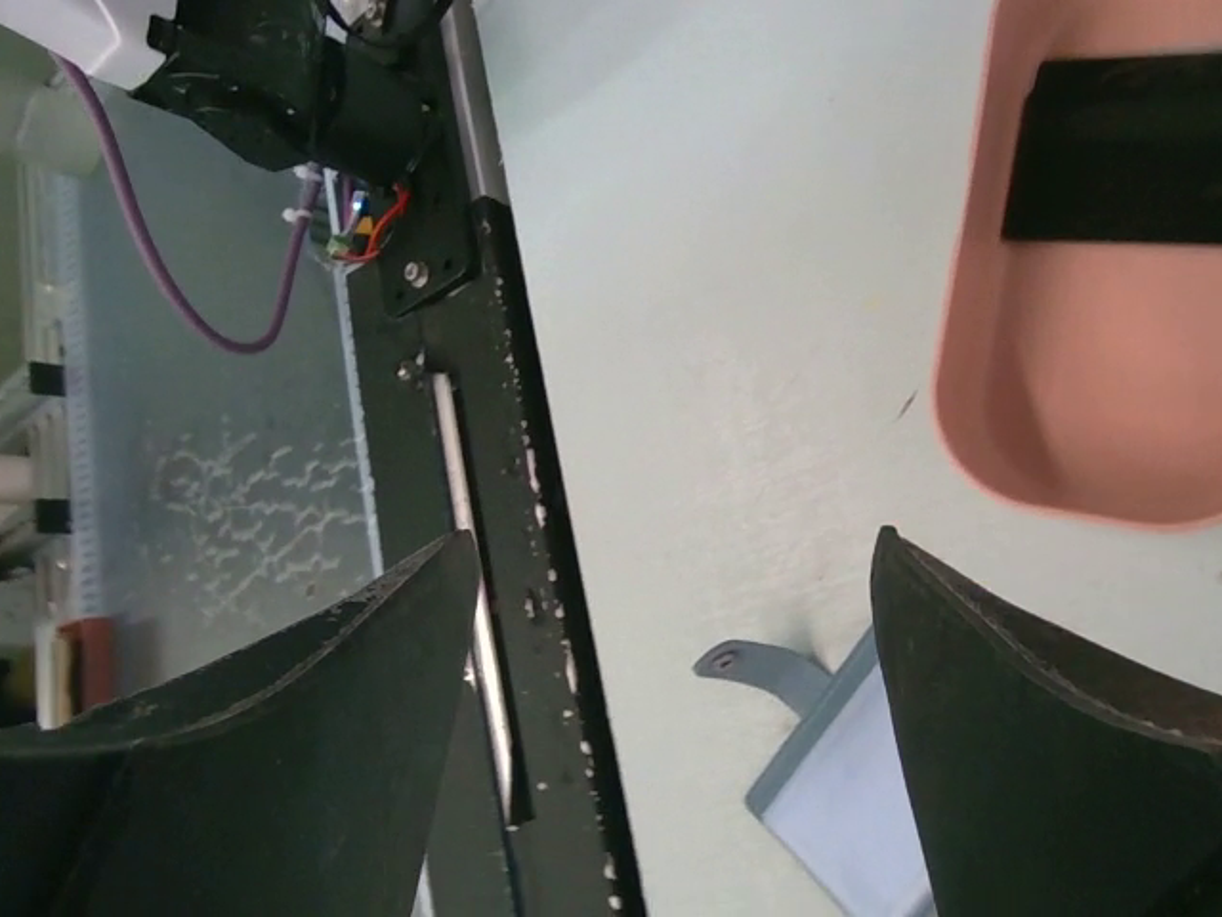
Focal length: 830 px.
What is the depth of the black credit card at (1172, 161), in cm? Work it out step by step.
Real size: about 6.3 cm
Edges: (1172, 56), (1172, 241)
Size in the image = 241 - 56 = 185 px
Depth = focal length * real size / size in the image = 830 * 6.3 / 185 = 28.3 cm
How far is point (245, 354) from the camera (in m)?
0.556
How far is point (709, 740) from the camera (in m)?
0.345
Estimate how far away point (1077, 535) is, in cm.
27.5
